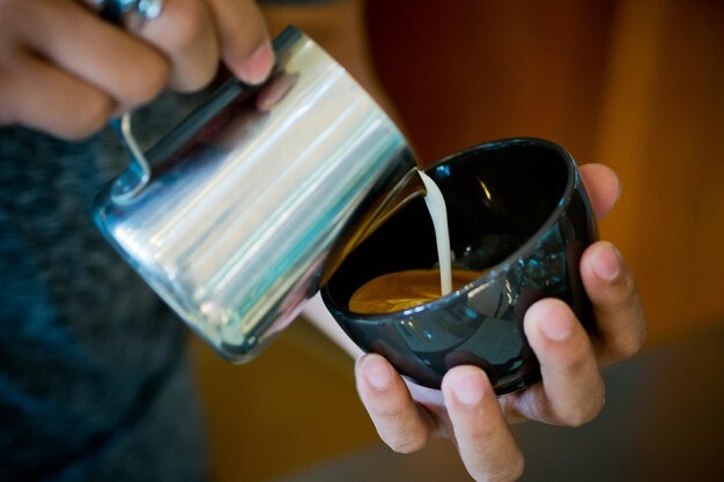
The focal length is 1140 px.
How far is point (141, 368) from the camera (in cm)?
57.3
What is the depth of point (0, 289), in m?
0.510
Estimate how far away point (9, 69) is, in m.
0.357
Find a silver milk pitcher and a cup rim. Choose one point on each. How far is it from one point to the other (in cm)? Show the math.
Silver milk pitcher: pixel (258, 195), depth ≈ 37.4 cm
Cup rim: pixel (515, 252), depth ≈ 39.7 cm
Gap across the image ≈ 8.9 cm
Depth gap = 39.7 − 37.4 = 2.3 cm
Total distance = √(gap across the image² + depth gap²) = √(8.9² + 2.3²) = 9.2 cm
